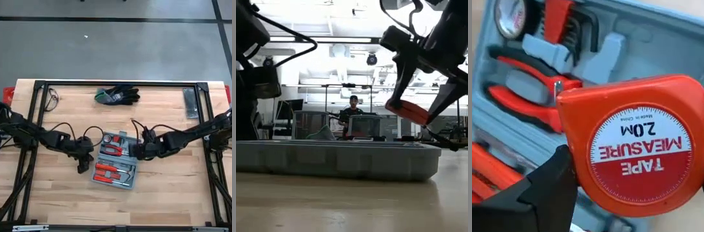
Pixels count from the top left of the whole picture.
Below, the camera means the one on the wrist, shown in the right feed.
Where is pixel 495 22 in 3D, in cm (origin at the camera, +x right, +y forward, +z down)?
(-8.2, 22.5, -8.4)

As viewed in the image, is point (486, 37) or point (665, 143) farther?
point (486, 37)

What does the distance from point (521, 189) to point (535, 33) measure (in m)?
0.171

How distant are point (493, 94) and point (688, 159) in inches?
7.56

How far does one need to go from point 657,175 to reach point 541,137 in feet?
0.426

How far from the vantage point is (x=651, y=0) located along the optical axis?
0.555ft

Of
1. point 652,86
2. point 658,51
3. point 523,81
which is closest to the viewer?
point 652,86

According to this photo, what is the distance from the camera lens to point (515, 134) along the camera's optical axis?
0.221 metres

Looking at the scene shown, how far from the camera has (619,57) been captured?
0.167 m

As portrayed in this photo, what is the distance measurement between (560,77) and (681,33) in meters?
0.095

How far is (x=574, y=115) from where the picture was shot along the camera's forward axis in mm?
92

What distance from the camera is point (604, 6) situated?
166mm

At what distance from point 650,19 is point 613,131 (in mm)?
102

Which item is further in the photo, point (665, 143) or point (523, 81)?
point (523, 81)

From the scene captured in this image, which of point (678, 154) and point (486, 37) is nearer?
point (678, 154)

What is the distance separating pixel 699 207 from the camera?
0.521 ft

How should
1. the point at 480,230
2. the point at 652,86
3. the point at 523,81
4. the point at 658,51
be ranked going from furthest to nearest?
the point at 523,81, the point at 658,51, the point at 652,86, the point at 480,230

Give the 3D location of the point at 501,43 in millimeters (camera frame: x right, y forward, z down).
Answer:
(-78, 229, -67)

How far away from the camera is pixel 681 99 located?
3.34 inches

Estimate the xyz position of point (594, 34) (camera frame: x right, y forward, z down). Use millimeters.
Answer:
(5, 174, -60)

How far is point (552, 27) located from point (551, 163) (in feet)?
0.457

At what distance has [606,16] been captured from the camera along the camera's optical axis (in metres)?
0.169

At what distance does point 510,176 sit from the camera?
0.231 meters
